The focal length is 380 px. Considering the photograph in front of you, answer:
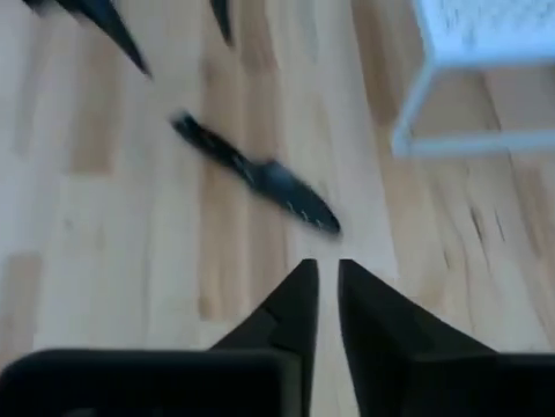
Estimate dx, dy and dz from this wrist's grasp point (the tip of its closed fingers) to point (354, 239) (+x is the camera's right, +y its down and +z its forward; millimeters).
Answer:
(54, 8, 226)

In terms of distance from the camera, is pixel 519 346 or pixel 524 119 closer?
pixel 519 346

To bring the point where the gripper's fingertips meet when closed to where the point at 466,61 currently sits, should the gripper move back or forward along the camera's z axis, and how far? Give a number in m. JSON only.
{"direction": "forward", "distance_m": 0.131}

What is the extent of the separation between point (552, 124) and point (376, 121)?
0.593 ft

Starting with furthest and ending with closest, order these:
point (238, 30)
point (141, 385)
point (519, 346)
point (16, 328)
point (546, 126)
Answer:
1. point (238, 30)
2. point (546, 126)
3. point (16, 328)
4. point (519, 346)
5. point (141, 385)

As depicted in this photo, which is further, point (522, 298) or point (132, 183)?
point (132, 183)

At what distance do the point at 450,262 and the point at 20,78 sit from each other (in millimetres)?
475

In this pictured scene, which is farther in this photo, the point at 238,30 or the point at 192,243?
the point at 238,30

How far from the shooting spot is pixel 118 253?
13.29 inches

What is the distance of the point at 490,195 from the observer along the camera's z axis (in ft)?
1.13

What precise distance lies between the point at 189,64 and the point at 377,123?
0.21 m

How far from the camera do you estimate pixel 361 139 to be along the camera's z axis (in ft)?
1.22

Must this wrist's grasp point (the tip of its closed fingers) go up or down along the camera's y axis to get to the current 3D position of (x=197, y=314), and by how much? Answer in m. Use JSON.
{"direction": "down", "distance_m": 0.069}

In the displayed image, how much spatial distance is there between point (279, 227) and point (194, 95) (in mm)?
170

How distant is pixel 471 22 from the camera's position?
245 mm

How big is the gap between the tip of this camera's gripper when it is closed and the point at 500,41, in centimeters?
22.5

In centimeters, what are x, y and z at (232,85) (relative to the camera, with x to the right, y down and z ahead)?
(-4.7, -13.0, 39.9)

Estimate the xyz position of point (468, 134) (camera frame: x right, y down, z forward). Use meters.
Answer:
(0.193, -0.074, 0.368)

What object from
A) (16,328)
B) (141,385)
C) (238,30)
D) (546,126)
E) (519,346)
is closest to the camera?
(141,385)

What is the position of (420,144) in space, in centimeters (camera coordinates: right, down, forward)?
(14.1, -6.3, 36.4)

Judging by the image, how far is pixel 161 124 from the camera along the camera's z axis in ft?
1.26

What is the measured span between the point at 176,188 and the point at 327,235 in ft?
0.49

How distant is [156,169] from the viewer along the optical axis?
1.200 feet

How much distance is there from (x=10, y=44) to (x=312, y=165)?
36.5 centimetres

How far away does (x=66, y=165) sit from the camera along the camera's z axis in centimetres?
37.1

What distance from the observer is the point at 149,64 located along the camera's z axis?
41.2 cm

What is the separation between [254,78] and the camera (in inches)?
15.80
